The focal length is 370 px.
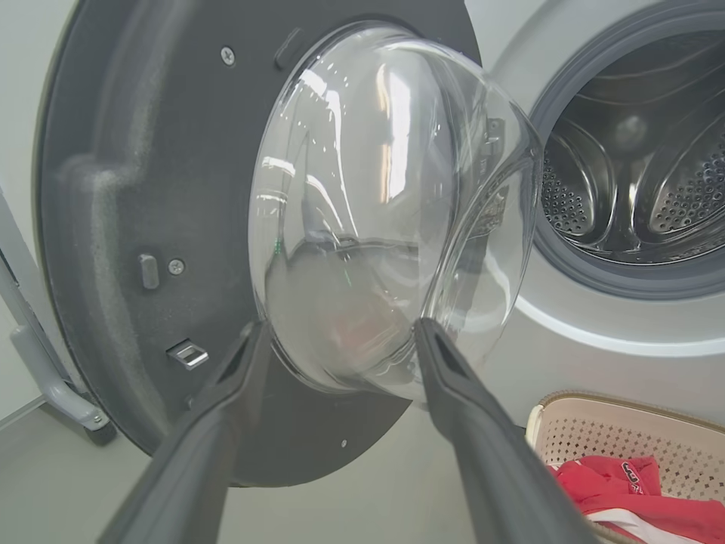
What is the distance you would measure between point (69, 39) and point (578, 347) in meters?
0.592

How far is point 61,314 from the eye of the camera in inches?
5.31

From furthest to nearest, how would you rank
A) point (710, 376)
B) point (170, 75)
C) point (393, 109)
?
point (710, 376) > point (393, 109) > point (170, 75)

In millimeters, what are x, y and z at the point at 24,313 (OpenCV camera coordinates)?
(-657, 81, 664)

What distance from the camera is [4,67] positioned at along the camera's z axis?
488mm

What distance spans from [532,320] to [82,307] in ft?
1.724

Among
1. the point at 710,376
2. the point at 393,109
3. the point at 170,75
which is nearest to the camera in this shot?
the point at 170,75

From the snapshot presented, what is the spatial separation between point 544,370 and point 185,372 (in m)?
0.530

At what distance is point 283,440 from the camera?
0.245 m

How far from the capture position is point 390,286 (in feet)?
0.709

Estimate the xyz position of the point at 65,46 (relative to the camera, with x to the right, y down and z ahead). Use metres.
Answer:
(-0.100, -0.076, 0.113)

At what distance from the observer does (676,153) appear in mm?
630

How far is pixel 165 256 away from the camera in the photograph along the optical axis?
152 millimetres

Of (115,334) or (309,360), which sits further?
(309,360)

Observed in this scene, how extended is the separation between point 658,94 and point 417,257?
2.104 ft

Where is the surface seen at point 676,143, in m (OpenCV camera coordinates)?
(0.516, -0.211, 0.622)

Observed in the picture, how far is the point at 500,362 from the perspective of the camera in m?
0.584

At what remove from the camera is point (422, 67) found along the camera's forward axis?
20.2 cm

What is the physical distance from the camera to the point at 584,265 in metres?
0.490

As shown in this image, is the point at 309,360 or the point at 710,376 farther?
the point at 710,376

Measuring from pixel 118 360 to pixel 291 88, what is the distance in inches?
5.86

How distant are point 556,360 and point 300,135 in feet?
1.675

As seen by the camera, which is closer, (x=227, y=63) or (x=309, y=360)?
(x=227, y=63)
